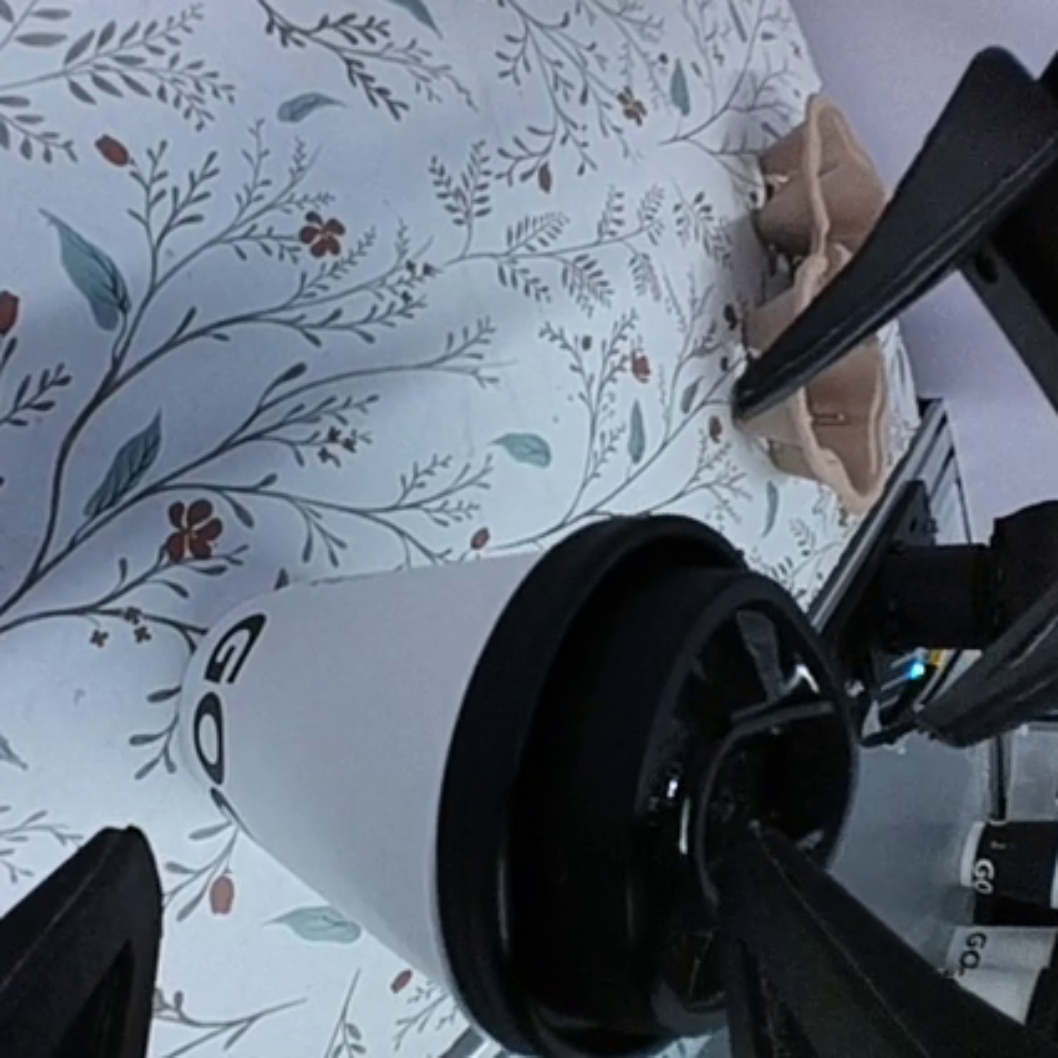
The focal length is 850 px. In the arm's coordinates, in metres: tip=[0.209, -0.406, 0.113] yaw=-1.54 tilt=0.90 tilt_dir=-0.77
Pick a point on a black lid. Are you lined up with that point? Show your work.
Black lid: at (618, 735)
Spot straight below the gripper: (439, 877)
Offset right in the picture ≈ 0.016 m
Offset up in the picture ≈ 0.018 m
Picture right, in the arm's axes = (cos(yaw), sin(yaw)) = (cos(-1.54), sin(-1.54)) = (0.031, -1.000)
Picture up, in the arm's axes = (-sin(yaw), cos(yaw)) = (1.000, 0.031)
Move = offset right × picture right + offset up × picture up = 0.016 × (0.031, -1.000) + 0.018 × (1.000, 0.031) = (0.018, -0.015) m
Goal = tip + move = (0.209, -0.406) + (0.018, -0.015) = (0.227, -0.421) m
Length of the move = √(0.018² + (-0.015)²) = 0.023 m
Lined up (within 0.02 m)? 0.023 ≥ 0.02, so no
